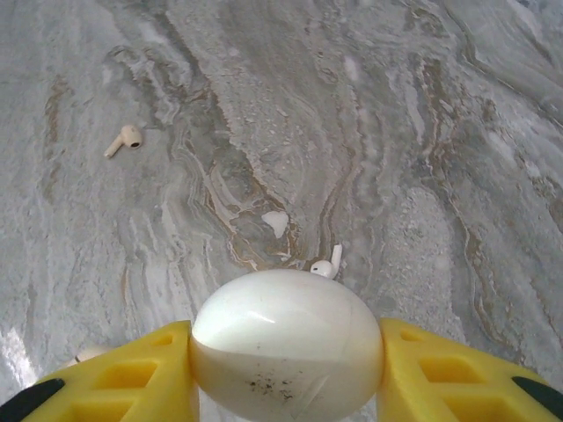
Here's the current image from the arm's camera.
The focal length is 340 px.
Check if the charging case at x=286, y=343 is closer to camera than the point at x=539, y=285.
yes
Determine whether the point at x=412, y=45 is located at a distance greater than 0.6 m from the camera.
no
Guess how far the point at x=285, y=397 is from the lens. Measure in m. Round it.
0.08 m
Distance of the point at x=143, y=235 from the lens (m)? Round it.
0.24 m
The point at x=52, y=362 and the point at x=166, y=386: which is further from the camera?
the point at x=52, y=362
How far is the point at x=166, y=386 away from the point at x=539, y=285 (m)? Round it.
0.29 m
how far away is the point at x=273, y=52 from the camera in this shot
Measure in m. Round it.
0.33 m
